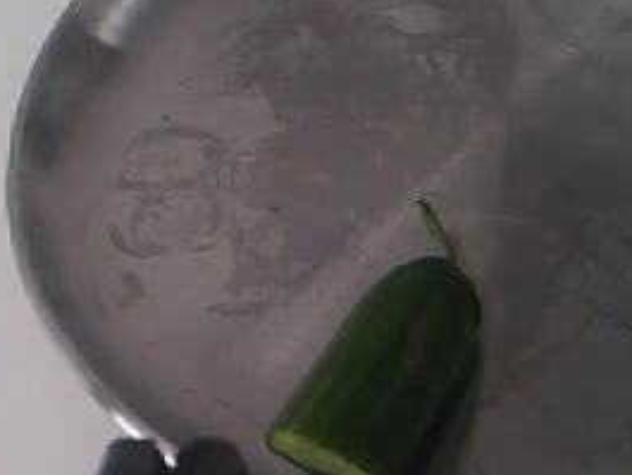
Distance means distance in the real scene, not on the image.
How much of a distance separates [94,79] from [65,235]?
0.052 m

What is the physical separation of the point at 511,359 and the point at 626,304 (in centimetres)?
2.7

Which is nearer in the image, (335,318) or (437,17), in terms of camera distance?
(335,318)

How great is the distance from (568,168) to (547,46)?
4.3cm

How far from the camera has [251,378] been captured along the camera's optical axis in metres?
0.254

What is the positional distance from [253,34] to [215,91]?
0.023 m

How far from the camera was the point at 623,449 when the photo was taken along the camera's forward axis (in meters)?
0.230

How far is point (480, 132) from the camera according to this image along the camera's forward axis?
29.2 centimetres

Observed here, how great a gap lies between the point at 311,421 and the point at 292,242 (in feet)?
0.261

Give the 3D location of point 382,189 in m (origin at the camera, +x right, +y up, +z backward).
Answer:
(0.016, 0.011, -0.285)

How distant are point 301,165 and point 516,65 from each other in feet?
0.198

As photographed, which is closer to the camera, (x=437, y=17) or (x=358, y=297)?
(x=358, y=297)

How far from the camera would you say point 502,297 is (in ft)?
0.844

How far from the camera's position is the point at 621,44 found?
0.304 meters

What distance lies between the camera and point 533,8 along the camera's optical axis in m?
0.317

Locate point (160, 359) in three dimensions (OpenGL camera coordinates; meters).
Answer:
(-0.034, -0.027, -0.259)

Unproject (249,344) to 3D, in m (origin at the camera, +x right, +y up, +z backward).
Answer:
(-0.015, -0.024, -0.260)

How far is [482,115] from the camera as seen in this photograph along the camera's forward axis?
29.5cm

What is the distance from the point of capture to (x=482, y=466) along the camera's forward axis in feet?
0.735

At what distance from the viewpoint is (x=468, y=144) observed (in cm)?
28.9
